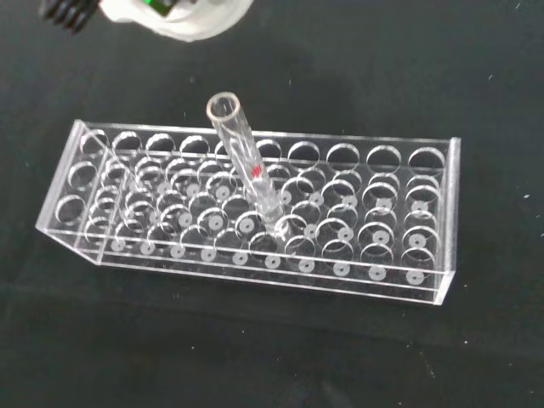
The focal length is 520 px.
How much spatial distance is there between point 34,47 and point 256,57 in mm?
218

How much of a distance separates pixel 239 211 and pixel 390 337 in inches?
5.34

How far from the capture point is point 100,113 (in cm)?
44.5

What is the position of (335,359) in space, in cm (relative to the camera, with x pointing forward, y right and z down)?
(32.7, 3.8, 9.7)

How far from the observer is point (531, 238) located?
33.6cm

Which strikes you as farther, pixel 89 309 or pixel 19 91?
pixel 19 91

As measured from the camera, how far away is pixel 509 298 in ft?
1.06

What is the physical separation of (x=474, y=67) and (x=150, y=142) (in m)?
0.25

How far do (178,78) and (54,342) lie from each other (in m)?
0.23

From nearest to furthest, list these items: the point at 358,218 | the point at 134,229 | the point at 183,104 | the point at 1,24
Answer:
the point at 358,218 → the point at 134,229 → the point at 183,104 → the point at 1,24

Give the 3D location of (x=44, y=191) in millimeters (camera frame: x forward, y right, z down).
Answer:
(422, -185, -11)

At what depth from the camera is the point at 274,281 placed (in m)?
0.35

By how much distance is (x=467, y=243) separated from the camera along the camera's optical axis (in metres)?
0.34

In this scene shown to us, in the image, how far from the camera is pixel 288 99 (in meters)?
0.41

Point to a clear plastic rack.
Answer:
(423,247)

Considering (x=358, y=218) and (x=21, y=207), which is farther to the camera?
(x=21, y=207)

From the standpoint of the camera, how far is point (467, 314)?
0.32 metres

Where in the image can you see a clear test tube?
(243, 161)

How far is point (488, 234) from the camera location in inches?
13.46
